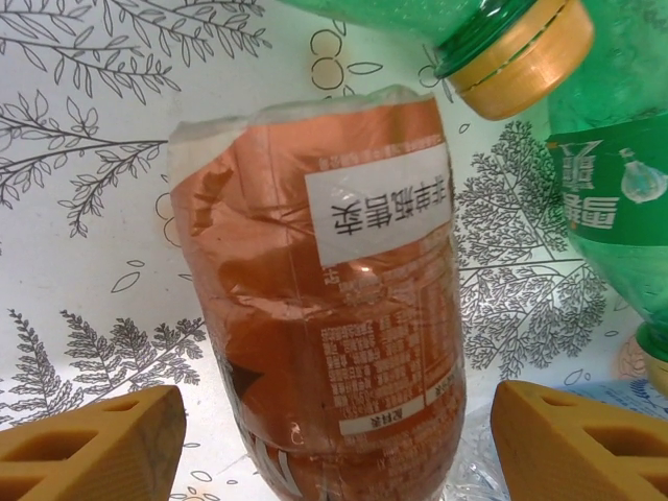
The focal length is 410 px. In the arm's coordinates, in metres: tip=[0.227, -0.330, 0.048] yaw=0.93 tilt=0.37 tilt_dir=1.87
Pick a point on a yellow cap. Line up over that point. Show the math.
Yellow cap: pixel (522, 52)
Spot straight below the gripper: (337, 403)
Gap right in the image ~ 0.040 m
Gap up in the image ~ 0.076 m
Image right, in the arm's axes = (cos(yaw), sin(yaw)) = (cos(0.93), sin(0.93)) = (0.598, 0.802)
Image up, in the arm's axes = (-sin(yaw), cos(yaw)) = (-0.802, 0.598)
Move = gap right * image right + gap up * image up = 0.040 * (0.598, 0.802) + 0.076 * (-0.802, 0.598) = (-0.037, 0.078) m
New position = tip + move = (0.227, -0.330) + (-0.037, 0.078) = (0.190, -0.252) m
Distance to move = sqrt((-0.037)**2 + 0.078**2) = 0.086 m
Lined up before the move (within 0.02 m)? 0.086 >= 0.02, so no
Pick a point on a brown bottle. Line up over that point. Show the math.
Brown bottle: pixel (334, 313)
Spot straight below the gripper: (337, 403)
Gap right in the image ~ -0.006 m
Gap up in the image ~ 0.029 m
Image right, in the arm's axes = (cos(yaw), sin(yaw)) = (cos(0.93), sin(0.93)) = (0.598, 0.802)
Image up, in the arm's axes = (-sin(yaw), cos(yaw)) = (-0.802, 0.598)
Move = gap right * image right + gap up * image up = -0.006 * (0.598, 0.802) + 0.029 * (-0.802, 0.598) = (-0.027, 0.013) m
New position = tip + move = (0.227, -0.330) + (-0.027, 0.013) = (0.200, -0.317) m
Distance to move = sqrt((-0.027)**2 + 0.013**2) = 0.030 m
Lined up before the move (within 0.02 m)? 0.030 >= 0.02, so no
